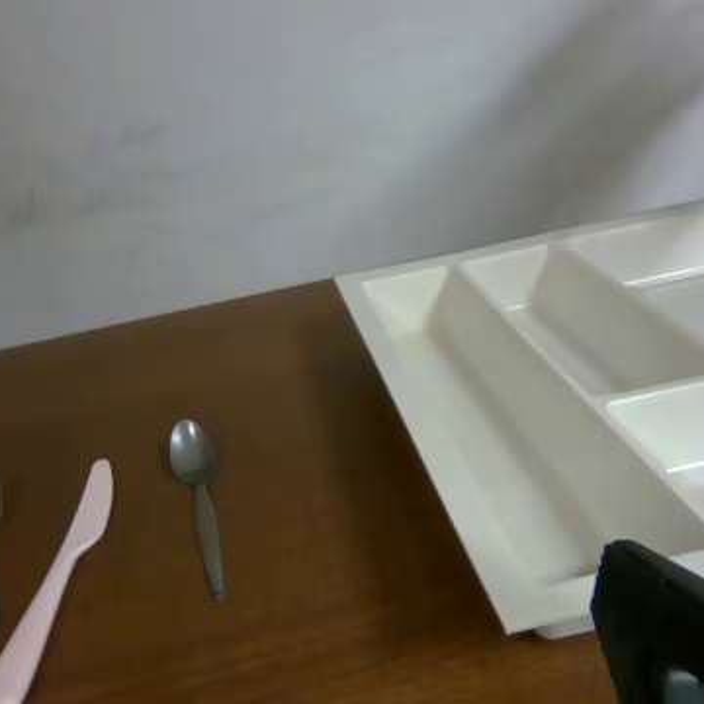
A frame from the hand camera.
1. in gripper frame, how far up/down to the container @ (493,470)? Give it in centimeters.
down: 14.9 centimeters
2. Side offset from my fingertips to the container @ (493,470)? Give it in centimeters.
right: 11.2 centimeters
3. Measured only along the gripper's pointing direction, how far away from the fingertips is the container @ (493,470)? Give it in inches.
about 9.0 inches
